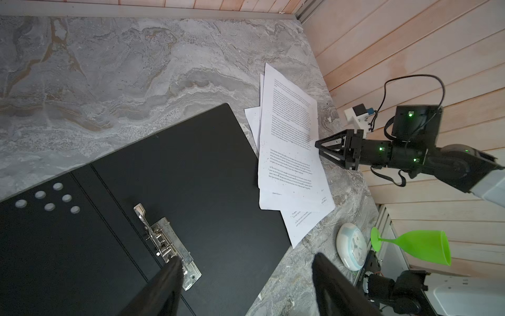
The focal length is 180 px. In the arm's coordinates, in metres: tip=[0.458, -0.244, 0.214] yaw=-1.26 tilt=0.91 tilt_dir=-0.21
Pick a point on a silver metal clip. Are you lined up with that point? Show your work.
Silver metal clip: at (163, 237)
Where the gripper would land, going straight down: (173, 239)
Offset right in the image: about -0.010 m
Offset up in the image: about 0.001 m
Image right, in the arm's axes = (cos(yaw), sin(yaw)) = (cos(-1.26), sin(-1.26)) = (0.306, -0.952)
Image up, in the arm's axes = (-sin(yaw), cos(yaw)) = (0.952, 0.306)
Move = offset right * image right + offset up * image up = -0.010 * (0.306, -0.952) + 0.001 * (0.952, 0.306) = (-0.002, 0.010) m
Goal = tip + move = (0.458, -0.244) + (-0.002, 0.010) = (0.456, -0.234) m
Length of the move = sqrt((-0.002)^2 + 0.010^2) = 0.010 m
Lined up (within 0.02 m)? 0.010 < 0.02, so yes
